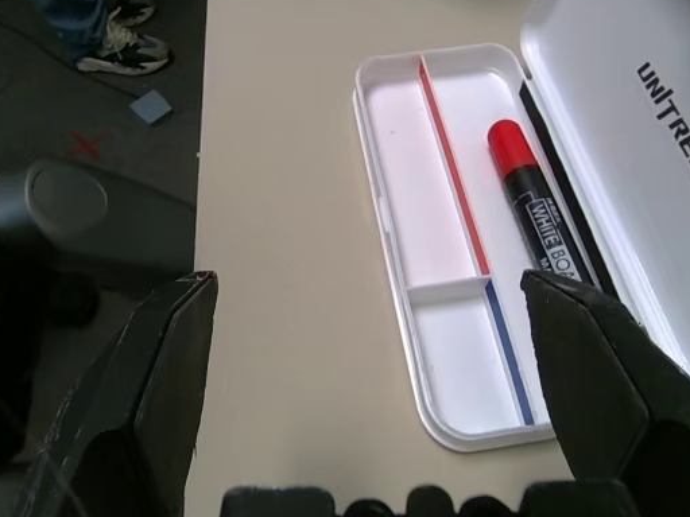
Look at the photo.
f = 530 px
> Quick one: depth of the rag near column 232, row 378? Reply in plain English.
I don't see any rag in this image.
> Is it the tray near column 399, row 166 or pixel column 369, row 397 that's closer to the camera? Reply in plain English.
That would be pixel column 369, row 397.
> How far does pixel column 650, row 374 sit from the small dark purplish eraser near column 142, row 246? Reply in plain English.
This photo doesn't show any small dark purplish eraser.
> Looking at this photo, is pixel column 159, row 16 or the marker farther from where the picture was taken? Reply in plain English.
Pixel column 159, row 16 is further away.
